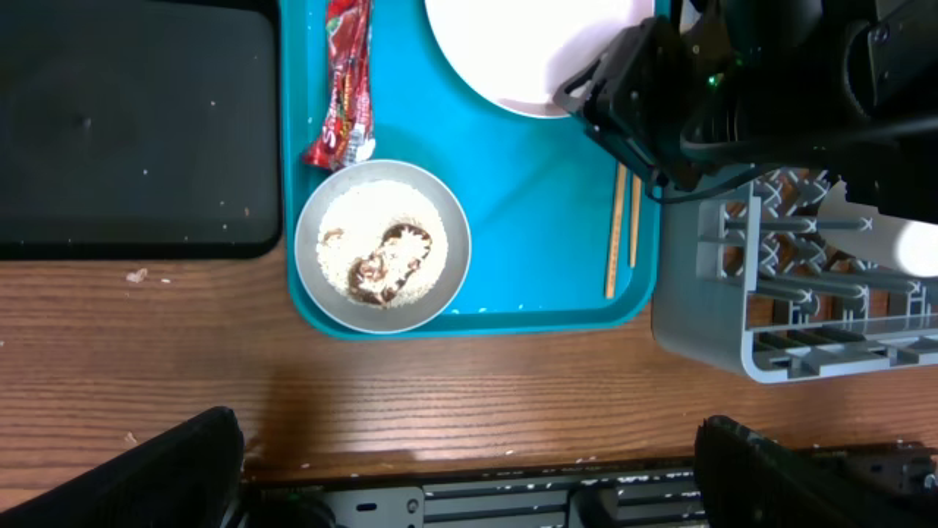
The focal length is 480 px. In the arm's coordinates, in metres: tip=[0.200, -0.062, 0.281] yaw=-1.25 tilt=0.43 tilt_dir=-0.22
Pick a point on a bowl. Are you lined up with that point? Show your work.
Bowl: pixel (370, 320)
Where the gripper would land: (386, 279)
Gap right in the picture ≈ -0.012 m
Gap up in the picture ≈ -0.029 m
Picture right, in the arm's axes = (cos(yaw), sin(yaw)) = (cos(-1.25), sin(-1.25)) = (0.315, -0.949)
Picture up, in the arm's axes = (-sin(yaw), cos(yaw)) = (0.949, 0.315)
Move = gap right · picture right + gap up · picture up = -0.012 · (0.315, -0.949) + (-0.029) · (0.949, 0.315) = (-0.031, 0.002) m
Goal = tip + move = (0.200, -0.062) + (-0.031, 0.002) = (0.169, -0.060) m
Distance to move = √((-0.031)² + 0.002²) = 0.031 m
Lined up (within 0.02 m)? 0.031 ≥ 0.02, so no
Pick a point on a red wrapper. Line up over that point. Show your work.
Red wrapper: pixel (343, 147)
Where the gripper would land: (386, 279)
Gap right in the picture ≈ -0.029 m
Gap up in the picture ≈ 0.092 m
Picture right, in the arm's axes = (cos(yaw), sin(yaw)) = (cos(-1.25), sin(-1.25)) = (0.315, -0.949)
Picture up, in the arm's axes = (-sin(yaw), cos(yaw)) = (0.949, 0.315)
Move = gap right · picture right + gap up · picture up = -0.029 · (0.315, -0.949) + 0.092 · (0.949, 0.315) = (0.078, 0.057) m
Goal = tip + move = (0.200, -0.062) + (0.078, 0.057) = (0.278, -0.005) m
Distance to move = √(0.078² + 0.057²) = 0.097 m
Lined up already (within 0.02 m)? 0.097 ≥ 0.02, so no
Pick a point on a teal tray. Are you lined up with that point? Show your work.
Teal tray: pixel (525, 170)
Where the gripper would land: (386, 279)
Gap right in the picture ≈ 0.114 m
Gap up in the picture ≈ 0.084 m
Picture right, in the arm's axes = (cos(yaw), sin(yaw)) = (cos(-1.25), sin(-1.25)) = (0.315, -0.949)
Picture up, in the arm's axes = (-sin(yaw), cos(yaw)) = (0.949, 0.315)
Move = gap right · picture right + gap up · picture up = 0.114 · (0.315, -0.949) + 0.084 · (0.949, 0.315) = (0.116, -0.082) m
Goal = tip + move = (0.200, -0.062) + (0.116, -0.082) = (0.316, -0.144) m
Distance to move = √(0.116² + (-0.082)²) = 0.142 m
Lined up (within 0.02 m)? 0.142 ≥ 0.02, so no
